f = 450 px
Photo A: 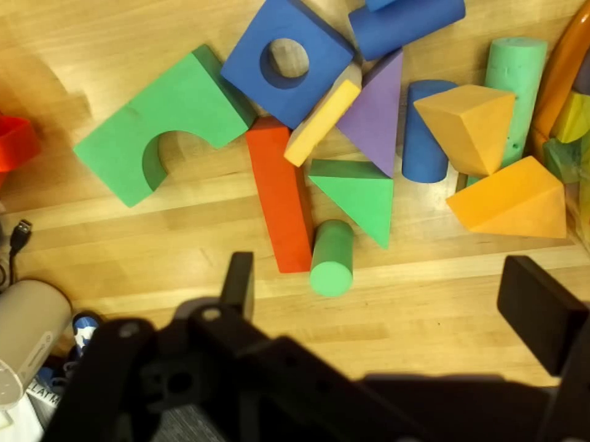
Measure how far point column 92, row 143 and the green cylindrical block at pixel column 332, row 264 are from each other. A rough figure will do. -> That's roughly 9in.
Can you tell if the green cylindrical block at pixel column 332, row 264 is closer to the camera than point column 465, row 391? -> Nope
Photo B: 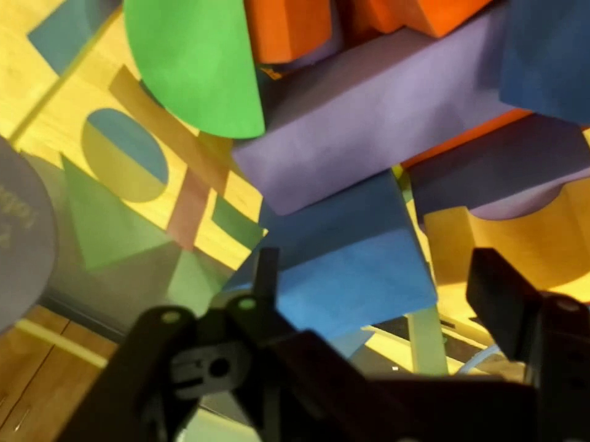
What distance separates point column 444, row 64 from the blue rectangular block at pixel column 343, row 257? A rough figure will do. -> Close to 3in.
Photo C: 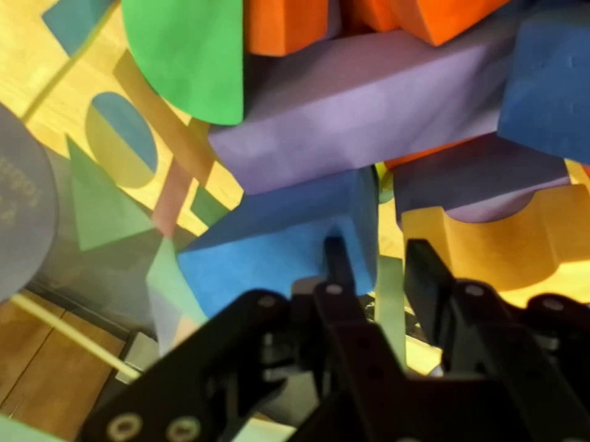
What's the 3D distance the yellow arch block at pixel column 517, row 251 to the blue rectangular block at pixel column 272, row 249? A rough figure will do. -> roughly 4in
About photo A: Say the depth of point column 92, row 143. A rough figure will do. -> Approximately 16in.
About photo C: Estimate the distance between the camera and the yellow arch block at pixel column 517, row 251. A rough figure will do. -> Estimated at 7in.
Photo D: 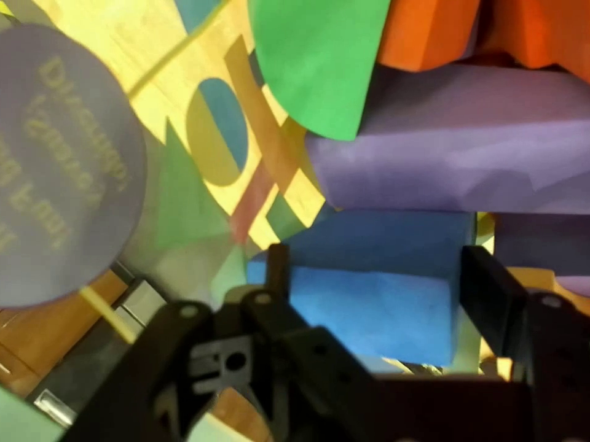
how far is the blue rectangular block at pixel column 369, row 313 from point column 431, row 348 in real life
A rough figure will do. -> Straight line: 1in.
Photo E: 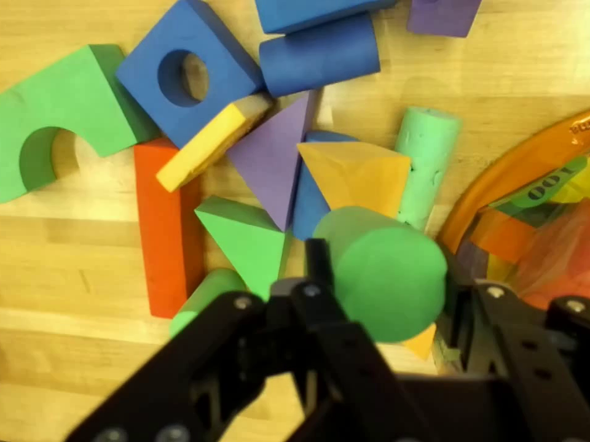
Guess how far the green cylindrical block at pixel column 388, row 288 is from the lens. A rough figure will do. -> Around 6in.
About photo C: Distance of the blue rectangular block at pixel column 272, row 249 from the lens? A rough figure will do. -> Roughly 6in.
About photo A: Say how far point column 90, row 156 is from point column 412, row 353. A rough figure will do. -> Approximately 16in.
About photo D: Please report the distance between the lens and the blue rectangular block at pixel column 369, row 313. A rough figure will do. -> Depth: 6in.
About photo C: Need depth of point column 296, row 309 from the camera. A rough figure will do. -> I'd estimate 5in.
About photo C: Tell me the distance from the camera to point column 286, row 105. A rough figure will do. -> Around 7in.
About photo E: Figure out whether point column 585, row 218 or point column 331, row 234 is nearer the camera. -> Point column 331, row 234 is nearer.
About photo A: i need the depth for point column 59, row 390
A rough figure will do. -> Depth: 23in.
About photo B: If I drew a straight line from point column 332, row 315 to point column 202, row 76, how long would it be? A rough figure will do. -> 4in
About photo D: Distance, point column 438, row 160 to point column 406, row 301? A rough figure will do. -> Roughly 2in in a straight line.
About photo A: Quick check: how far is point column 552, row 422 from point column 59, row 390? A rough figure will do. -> Approximately 26in.
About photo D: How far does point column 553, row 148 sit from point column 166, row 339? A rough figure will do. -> Approximately 5in.
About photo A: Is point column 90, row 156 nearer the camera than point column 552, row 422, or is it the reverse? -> The closer one is point column 552, row 422.
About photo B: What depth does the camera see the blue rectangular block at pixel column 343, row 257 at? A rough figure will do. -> Maybe 6in.
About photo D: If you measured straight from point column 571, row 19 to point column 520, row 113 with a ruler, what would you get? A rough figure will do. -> The distance is about 1in.
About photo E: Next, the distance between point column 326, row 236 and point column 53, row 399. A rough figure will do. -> I get 19in.
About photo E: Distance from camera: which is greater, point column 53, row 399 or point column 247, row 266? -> Point column 53, row 399, by depth.
